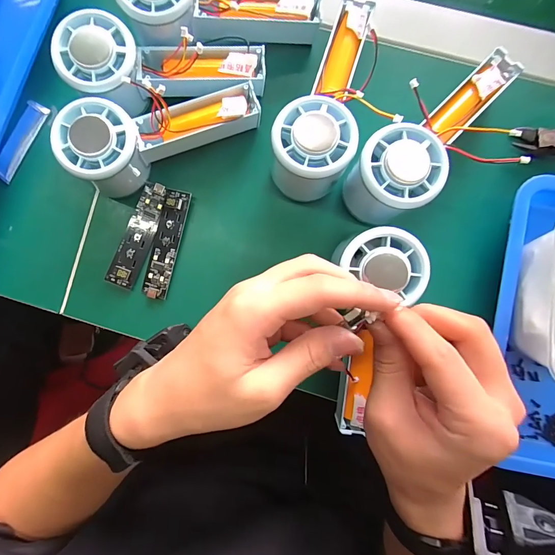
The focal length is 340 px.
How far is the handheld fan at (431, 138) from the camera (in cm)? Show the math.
Edges: (497, 48), (377, 225)
True size ≈ 15.8 cm
Apparent size = √((497 - 377)² + (225 - 48)²) = 214 px
Depth = focal length × true size / apparent size = 340 × 15.8 / 214 = 25.1 cm
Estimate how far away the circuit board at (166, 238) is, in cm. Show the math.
Edges: (179, 191), (152, 299)
True size ≈ 9.4 cm
Apparent size = √((179 - 152)² + (299 - 191)²) = 111 px
Depth = focal length × true size / apparent size = 340 × 9.4 / 111 = 28.8 cm
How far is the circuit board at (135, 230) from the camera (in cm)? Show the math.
Edges: (161, 184), (117, 285)
True size ≈ 9.4 cm
Apparent size = √((161 - 117)² + (285 - 184)²) = 110 px
Depth = focal length × true size / apparent size = 340 × 9.4 / 110 = 29.1 cm
